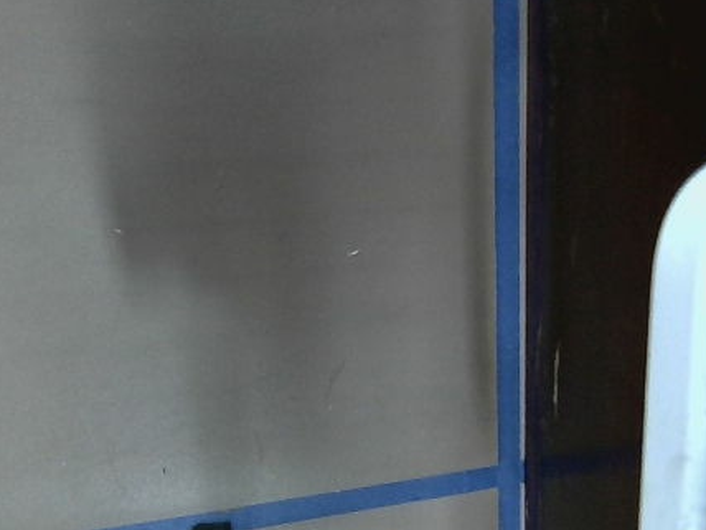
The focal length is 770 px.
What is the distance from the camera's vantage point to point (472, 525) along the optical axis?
312mm

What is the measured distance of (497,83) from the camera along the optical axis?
0.274 metres

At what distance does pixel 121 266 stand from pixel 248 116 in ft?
0.219

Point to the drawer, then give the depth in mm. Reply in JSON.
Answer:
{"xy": [599, 144], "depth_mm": 243}

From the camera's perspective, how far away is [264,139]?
266 mm

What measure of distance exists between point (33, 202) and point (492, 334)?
168 millimetres

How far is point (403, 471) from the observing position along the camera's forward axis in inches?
11.85

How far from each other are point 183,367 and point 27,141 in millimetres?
91

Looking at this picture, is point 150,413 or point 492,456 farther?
point 492,456

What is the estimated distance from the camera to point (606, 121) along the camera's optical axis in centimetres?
23.8

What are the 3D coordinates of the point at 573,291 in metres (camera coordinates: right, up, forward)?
(0.077, -0.009, 0.265)

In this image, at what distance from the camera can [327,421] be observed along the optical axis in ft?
0.955

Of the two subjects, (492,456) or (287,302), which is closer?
(287,302)

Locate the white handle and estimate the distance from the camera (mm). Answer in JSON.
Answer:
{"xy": [683, 443], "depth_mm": 126}

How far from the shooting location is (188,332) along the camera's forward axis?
0.903 ft

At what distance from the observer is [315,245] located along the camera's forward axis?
277 millimetres

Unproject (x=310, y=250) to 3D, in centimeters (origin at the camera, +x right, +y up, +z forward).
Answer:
(-1.5, 0.5, 27.7)

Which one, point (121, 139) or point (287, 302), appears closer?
point (121, 139)

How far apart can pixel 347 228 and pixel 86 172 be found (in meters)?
0.089
